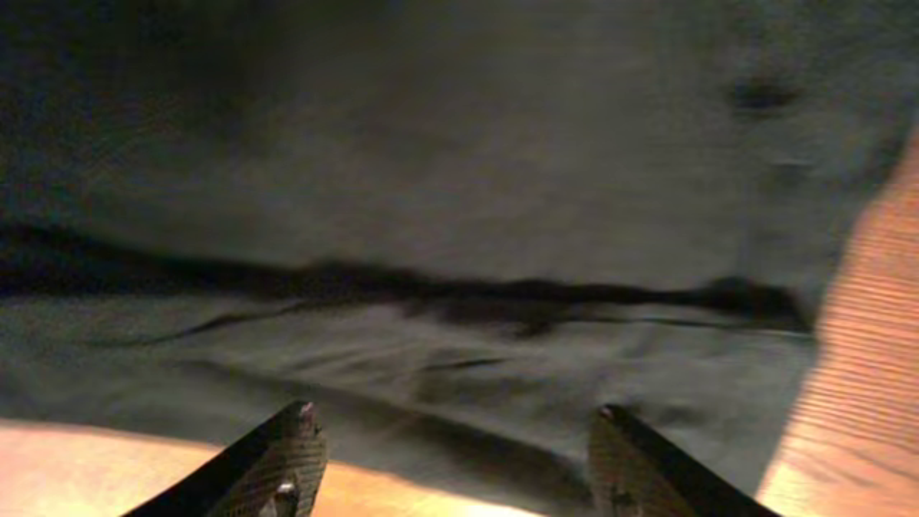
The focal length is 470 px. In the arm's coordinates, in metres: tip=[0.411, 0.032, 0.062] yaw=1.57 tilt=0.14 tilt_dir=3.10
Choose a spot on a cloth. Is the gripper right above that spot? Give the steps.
Cloth: pixel (467, 217)
Spot straight below the gripper: (454, 297)
Error right in the image ≈ 0.004 m
Error up in the image ≈ 0.028 m
Image right, in the arm's axes = (cos(yaw), sin(yaw)) = (cos(1.57), sin(1.57)) = (0.001, 1.000)
Image up, in the arm's axes = (-sin(yaw), cos(yaw)) = (-1.000, 0.001)
Move = error right × image right + error up × image up = 0.004 × (0.001, 1.000) + 0.028 × (-1.000, 0.001) = (-0.028, 0.004) m
Goal = tip + move = (0.411, 0.032) + (-0.028, 0.004) = (0.383, 0.036) m
Distance to move = √((-0.028)² + 0.004²) = 0.028 m
Lined up (within 0.02 m)? 0.028 ≥ 0.02, so no
